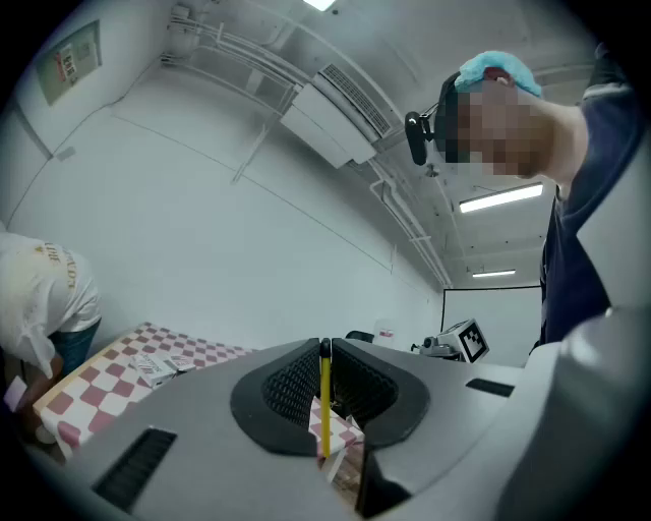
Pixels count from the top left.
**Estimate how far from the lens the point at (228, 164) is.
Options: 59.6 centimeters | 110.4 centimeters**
110.4 centimeters

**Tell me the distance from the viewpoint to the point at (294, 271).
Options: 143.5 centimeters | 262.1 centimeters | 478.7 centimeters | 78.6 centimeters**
143.5 centimeters

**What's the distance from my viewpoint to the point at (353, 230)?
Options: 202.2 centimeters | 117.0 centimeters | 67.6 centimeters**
202.2 centimeters

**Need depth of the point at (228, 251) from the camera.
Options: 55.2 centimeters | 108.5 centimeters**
108.5 centimeters

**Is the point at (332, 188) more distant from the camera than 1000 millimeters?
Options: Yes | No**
Yes

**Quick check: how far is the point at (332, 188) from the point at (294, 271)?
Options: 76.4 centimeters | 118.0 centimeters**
118.0 centimeters

